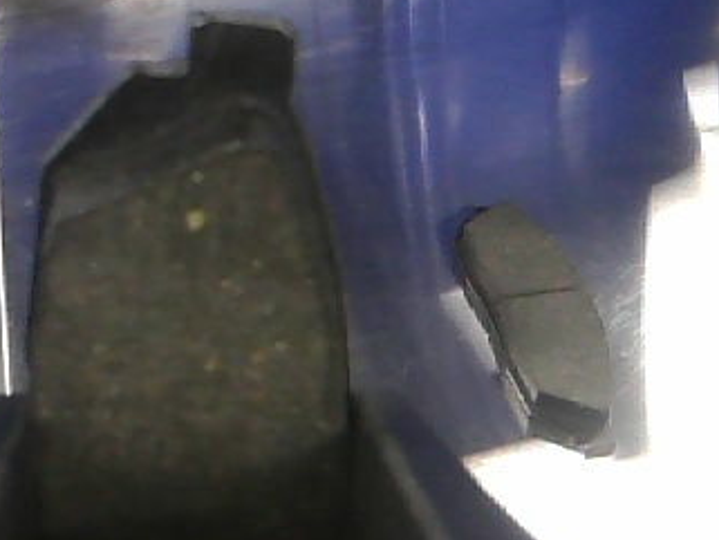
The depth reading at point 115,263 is 4.2 inches.
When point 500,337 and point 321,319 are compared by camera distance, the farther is point 500,337.
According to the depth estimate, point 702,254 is 17.7 inches from the camera.
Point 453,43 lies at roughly 21.3 inches from the camera.
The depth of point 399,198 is 18.0 inches.
